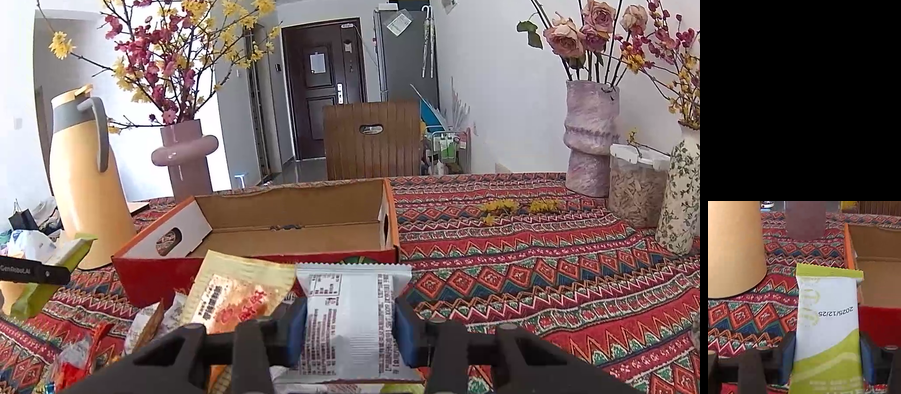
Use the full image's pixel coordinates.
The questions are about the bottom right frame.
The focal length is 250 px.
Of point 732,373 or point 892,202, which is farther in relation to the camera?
point 892,202

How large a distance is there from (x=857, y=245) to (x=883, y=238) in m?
0.047

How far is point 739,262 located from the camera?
0.339 m

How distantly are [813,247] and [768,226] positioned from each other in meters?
0.167

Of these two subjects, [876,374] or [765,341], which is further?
[765,341]

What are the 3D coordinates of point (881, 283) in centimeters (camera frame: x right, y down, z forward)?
(12.0, -2.1, 37.6)

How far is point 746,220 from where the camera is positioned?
318 millimetres

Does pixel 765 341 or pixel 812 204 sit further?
pixel 812 204

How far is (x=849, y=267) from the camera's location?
0.928 ft

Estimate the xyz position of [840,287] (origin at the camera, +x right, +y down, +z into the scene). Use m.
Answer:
(0.022, -0.006, 0.156)

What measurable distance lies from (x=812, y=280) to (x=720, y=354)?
16.8 cm

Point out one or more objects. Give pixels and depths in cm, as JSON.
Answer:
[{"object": "yellow thermos jug", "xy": [717, 203], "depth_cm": 28.3}]

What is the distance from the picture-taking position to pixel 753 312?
0.332 m

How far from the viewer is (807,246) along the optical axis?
48.8cm

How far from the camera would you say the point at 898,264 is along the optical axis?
0.420m

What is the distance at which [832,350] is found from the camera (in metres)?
0.127

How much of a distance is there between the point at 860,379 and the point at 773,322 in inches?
7.99

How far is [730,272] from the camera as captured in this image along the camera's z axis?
340 millimetres
